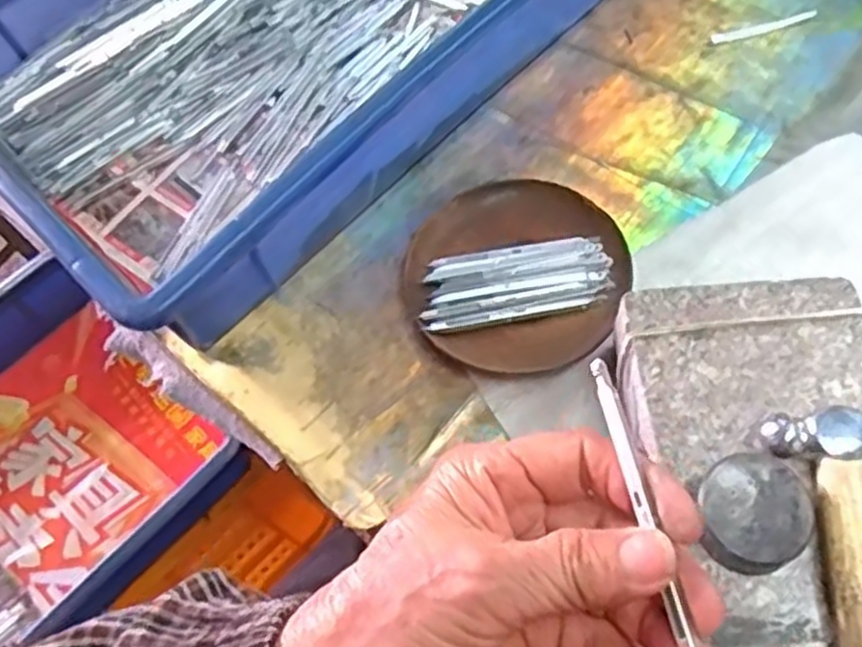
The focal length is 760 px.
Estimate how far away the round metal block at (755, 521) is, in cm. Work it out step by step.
Endpoints: (755, 450), (755, 576)
Real size ≈ 4.5 cm
Apparent size = 576 - 450 = 126 px
Distance from the camera = focal length * real size / apparent size = 760 * 4.5 / 126 = 27.1 cm
